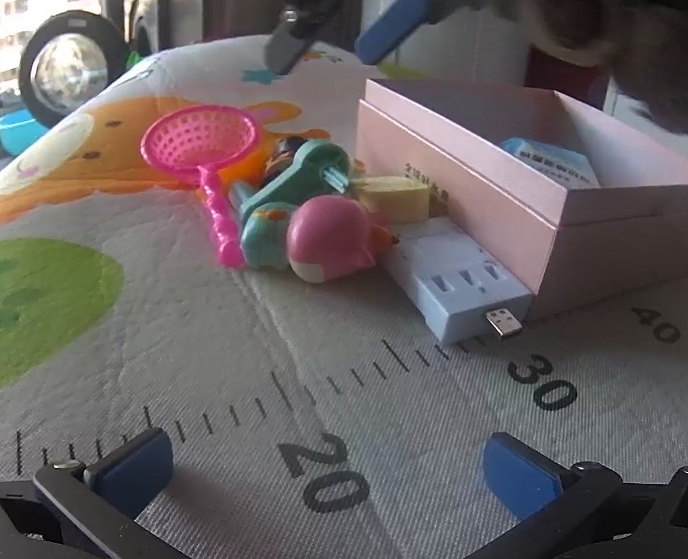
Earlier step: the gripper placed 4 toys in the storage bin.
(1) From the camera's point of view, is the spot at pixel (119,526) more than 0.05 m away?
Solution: Yep.
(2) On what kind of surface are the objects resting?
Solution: They are resting on a light grey textured mat printed with cartoon pictures and a numbered scale.
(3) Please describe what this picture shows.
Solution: The picture shows a gripper facing a group of colourful plastic toys, a white device with a USB plug, and an open pink box on a printed mat.
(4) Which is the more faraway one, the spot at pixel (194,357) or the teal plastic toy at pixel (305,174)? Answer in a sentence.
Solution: I'd go with the teal plastic toy.
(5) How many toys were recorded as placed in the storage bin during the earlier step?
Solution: 4 toys
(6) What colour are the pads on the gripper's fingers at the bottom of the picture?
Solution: Dark blue
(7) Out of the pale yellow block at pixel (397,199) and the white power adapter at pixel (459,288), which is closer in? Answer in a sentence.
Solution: The white power adapter is closer to the camera.
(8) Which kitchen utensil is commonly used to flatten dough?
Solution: A rolling pin
